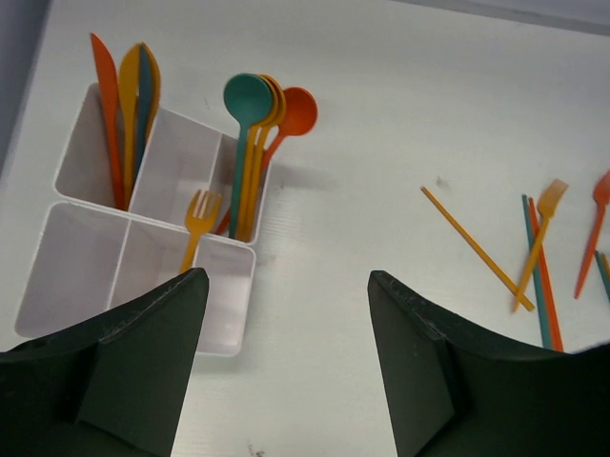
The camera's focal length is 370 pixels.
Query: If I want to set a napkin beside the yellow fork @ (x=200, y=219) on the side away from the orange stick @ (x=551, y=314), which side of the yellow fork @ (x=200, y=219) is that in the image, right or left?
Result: Left.
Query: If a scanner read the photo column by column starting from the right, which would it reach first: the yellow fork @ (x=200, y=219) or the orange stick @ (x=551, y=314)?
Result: The orange stick.
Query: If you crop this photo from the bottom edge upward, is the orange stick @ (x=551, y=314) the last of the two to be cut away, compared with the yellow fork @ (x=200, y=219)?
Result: No.
